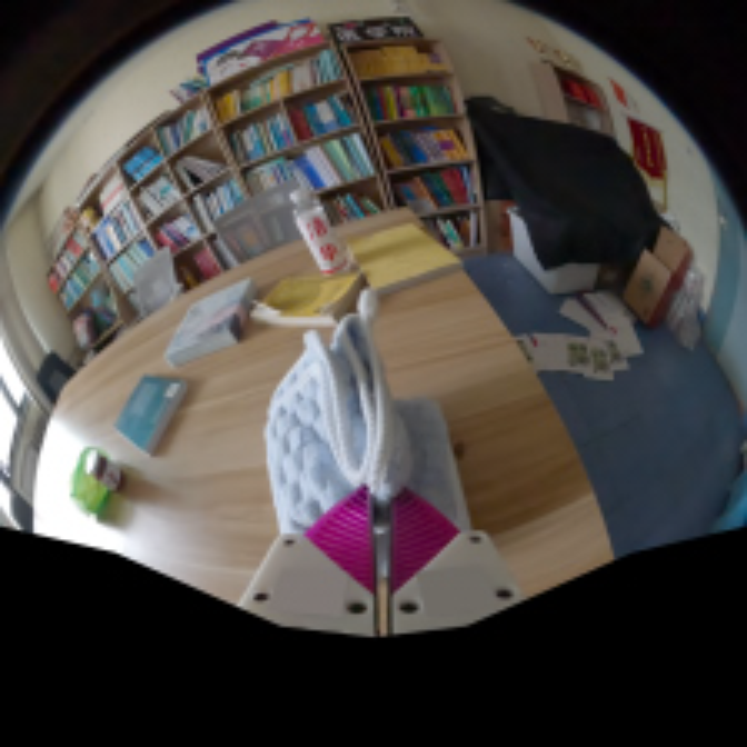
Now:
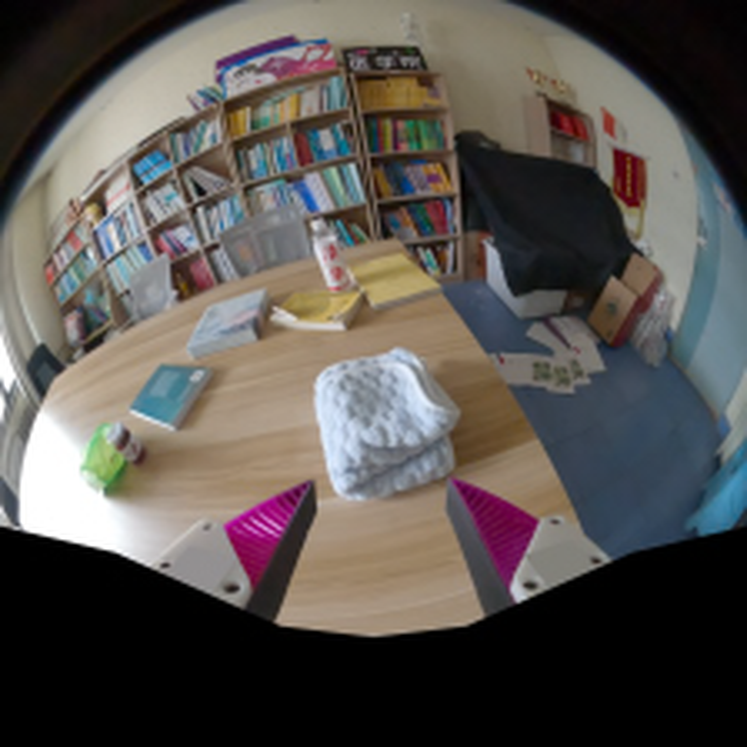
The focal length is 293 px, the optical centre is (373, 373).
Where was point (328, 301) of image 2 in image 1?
[319, 289]
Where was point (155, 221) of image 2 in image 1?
[152, 216]
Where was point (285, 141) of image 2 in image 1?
[279, 118]
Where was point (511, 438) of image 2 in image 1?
[557, 491]
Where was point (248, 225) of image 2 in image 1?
[249, 208]
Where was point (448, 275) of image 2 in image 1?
[471, 248]
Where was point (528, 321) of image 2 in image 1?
[561, 298]
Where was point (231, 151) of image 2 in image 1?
[223, 136]
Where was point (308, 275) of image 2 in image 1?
[300, 258]
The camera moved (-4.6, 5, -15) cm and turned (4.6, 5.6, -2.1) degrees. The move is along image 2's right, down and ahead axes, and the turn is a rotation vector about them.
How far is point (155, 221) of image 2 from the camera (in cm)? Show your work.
In image 1: (152, 216)
Lens distortion: too large to triangulate
Depth ≈ 141.6 cm
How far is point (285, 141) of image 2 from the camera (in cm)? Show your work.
In image 1: (279, 118)
Lens distortion: too large to triangulate
Depth ≈ 133.2 cm
